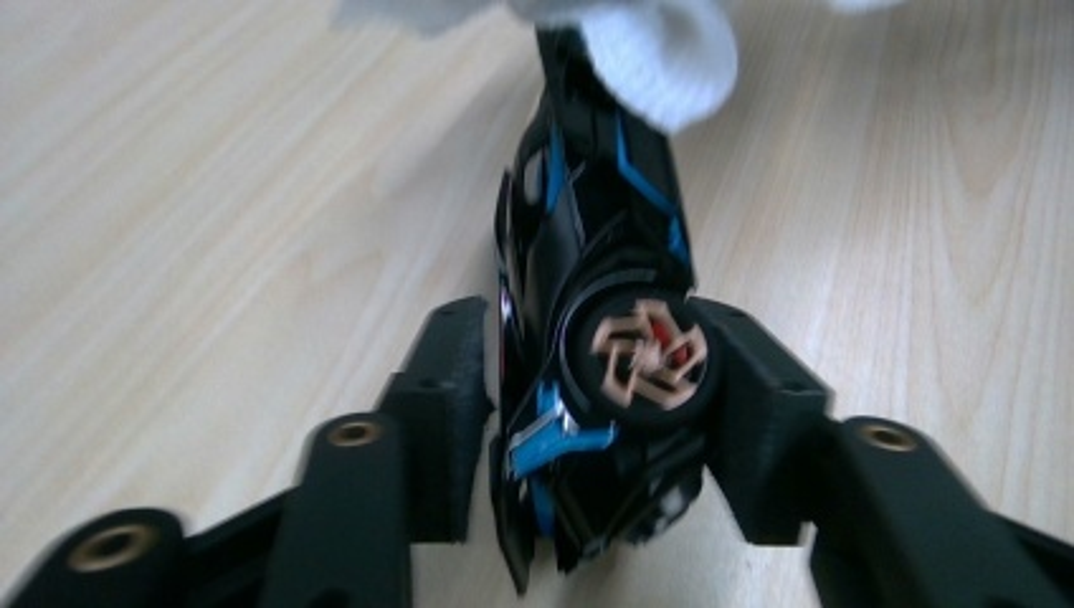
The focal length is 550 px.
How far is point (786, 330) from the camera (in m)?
0.154
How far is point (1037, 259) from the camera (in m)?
0.163
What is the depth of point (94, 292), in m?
0.169
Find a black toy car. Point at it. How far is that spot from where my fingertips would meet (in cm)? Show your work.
Where the fingertips would meet: at (584, 340), depth ≈ 11.4 cm
Black toy car: at (609, 366), depth ≈ 7.8 cm
Ahead = object depth - fingertip depth = 7.8 - 11.4 = -3.6 cm
Right of the fingertips ≈ 0.1 cm
Down from the fingertips ≈ 0.1 cm
Distance = √(ahead² + right² + down²) = √((-3.6)² + 0.1² + 0.1²) = 3.6 cm
